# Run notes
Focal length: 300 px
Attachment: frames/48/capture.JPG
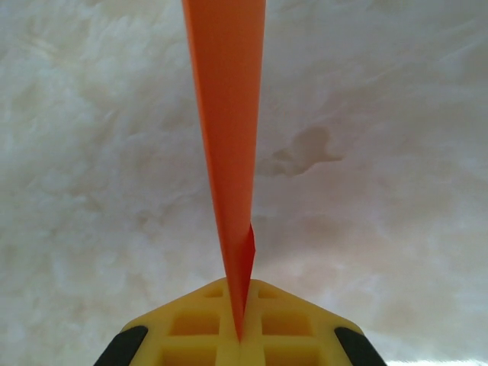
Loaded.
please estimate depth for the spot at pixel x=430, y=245 167 millimeters
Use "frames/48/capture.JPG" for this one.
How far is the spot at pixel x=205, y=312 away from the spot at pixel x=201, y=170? 170 millimeters
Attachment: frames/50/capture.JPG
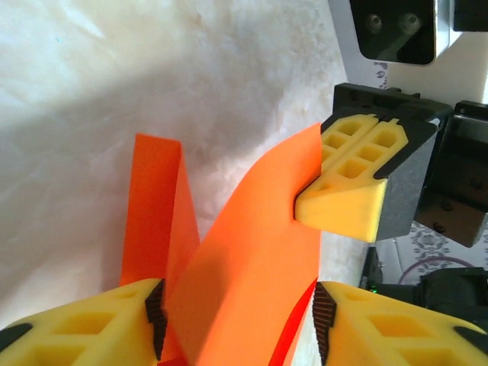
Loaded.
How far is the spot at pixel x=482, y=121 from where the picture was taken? 138 millimeters
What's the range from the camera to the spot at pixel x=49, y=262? 109 millimeters
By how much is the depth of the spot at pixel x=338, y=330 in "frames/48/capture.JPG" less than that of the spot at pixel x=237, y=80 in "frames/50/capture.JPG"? 168 millimeters
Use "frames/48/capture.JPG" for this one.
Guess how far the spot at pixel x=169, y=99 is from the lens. 252 millimeters
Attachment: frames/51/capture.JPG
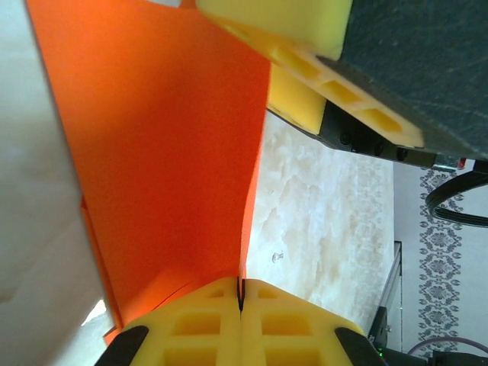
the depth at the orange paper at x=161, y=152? 107 millimeters
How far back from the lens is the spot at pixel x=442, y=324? 628 millimeters
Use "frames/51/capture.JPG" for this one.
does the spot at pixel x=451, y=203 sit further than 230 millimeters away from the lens yes
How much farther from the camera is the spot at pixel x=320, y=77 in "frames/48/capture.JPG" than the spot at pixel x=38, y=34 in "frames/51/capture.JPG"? 123 millimeters
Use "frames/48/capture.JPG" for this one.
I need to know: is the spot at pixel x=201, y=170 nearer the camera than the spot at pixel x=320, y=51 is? no
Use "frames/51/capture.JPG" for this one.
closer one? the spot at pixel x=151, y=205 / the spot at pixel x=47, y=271 the spot at pixel x=47, y=271
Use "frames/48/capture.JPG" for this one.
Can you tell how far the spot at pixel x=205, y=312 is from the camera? 71 millimeters
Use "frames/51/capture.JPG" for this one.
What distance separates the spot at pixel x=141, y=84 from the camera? 100 millimeters
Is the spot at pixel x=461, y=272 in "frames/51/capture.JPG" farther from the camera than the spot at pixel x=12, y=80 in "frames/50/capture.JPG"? yes
